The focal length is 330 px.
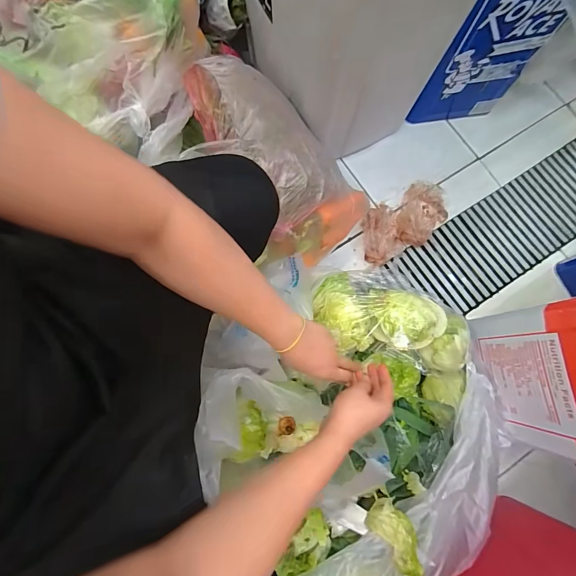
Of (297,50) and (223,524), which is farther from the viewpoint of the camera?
(297,50)

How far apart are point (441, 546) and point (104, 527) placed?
1.618 feet

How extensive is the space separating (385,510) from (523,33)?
901 millimetres

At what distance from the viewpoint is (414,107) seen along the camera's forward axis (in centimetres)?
79.6

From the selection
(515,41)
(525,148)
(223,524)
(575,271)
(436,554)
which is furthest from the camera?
(525,148)

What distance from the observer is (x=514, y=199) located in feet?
2.70

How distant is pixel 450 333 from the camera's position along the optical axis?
59.7cm

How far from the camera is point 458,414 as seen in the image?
1.804 ft

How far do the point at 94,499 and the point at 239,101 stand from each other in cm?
56.6

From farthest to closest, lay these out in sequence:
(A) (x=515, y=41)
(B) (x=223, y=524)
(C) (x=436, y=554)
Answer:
(A) (x=515, y=41) > (C) (x=436, y=554) > (B) (x=223, y=524)

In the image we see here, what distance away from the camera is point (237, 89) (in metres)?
0.53

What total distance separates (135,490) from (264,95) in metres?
0.61

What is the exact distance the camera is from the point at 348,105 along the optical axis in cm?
81.7

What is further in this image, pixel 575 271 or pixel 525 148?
pixel 525 148

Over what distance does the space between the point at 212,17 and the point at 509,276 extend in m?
0.88

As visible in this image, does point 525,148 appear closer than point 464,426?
No

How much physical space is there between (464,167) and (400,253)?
11.62 inches

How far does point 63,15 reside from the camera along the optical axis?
20.38 inches

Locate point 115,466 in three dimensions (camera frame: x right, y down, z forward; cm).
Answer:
(-19.2, 19.8, 36.5)

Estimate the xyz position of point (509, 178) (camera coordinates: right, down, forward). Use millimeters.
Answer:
(559, -275, 831)

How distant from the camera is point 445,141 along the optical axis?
32.91 inches

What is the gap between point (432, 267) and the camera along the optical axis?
78.6 cm

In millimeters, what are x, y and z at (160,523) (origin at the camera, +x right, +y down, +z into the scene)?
(-137, 253, 354)
